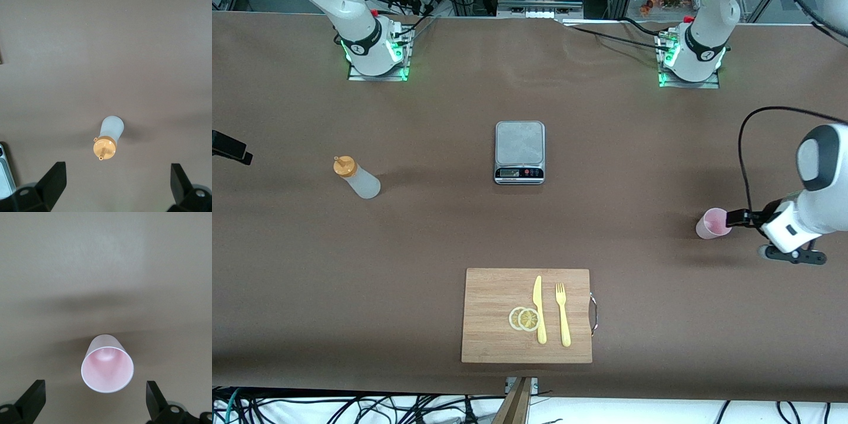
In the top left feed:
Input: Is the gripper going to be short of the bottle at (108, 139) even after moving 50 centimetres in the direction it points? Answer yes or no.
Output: No
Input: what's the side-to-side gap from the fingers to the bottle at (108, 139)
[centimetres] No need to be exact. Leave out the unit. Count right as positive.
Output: -4
